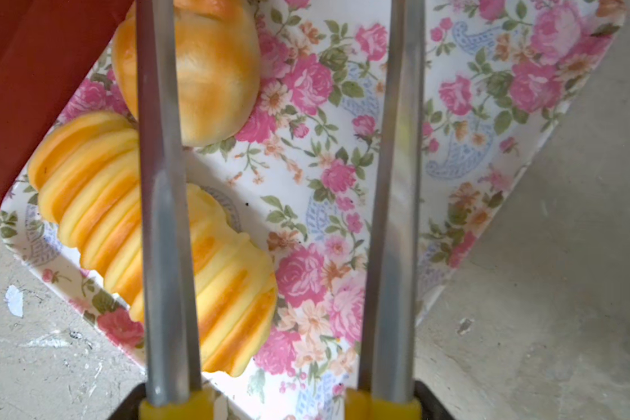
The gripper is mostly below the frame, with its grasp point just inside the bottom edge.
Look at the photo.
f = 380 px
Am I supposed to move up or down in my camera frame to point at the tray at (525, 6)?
Up.
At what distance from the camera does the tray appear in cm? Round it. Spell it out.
Twenty-one centimetres.
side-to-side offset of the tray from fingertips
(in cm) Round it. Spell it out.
Thirteen centimetres right.
